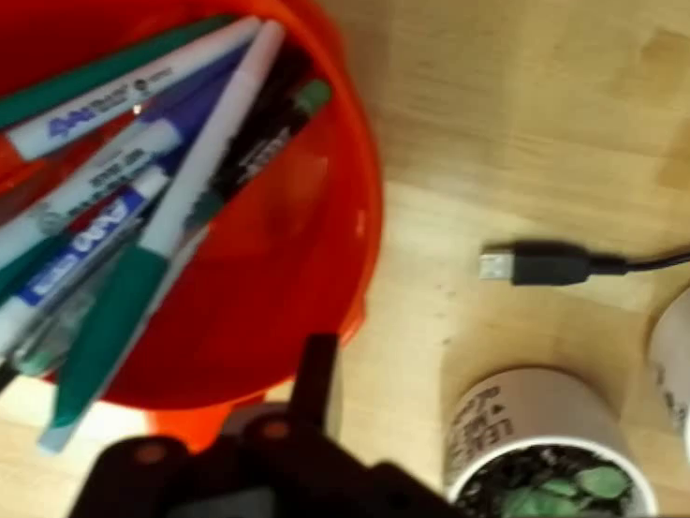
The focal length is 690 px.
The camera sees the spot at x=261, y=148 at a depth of 227 millimeters.
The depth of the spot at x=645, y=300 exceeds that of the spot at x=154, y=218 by 65 millimeters.
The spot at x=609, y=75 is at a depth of 242 millimeters.
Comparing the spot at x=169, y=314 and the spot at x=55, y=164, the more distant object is the spot at x=169, y=314.
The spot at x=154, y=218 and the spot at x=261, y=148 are 43 millimeters apart.
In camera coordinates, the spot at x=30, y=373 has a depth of 201 millimeters.
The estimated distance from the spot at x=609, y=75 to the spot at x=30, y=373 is 212 millimeters.
